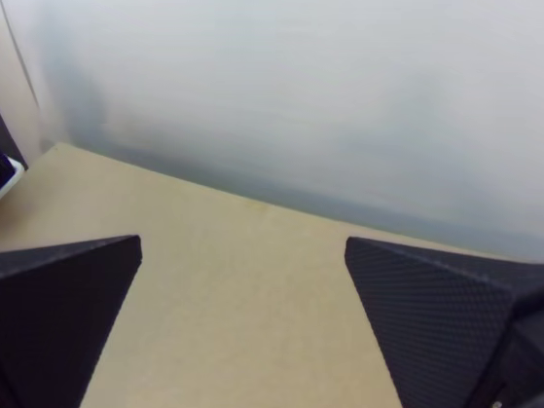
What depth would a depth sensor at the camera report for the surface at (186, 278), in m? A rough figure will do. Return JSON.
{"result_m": 0.47}
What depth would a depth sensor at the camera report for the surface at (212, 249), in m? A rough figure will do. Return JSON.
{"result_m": 0.51}
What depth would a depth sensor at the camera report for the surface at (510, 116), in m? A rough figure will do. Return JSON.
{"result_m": 0.41}
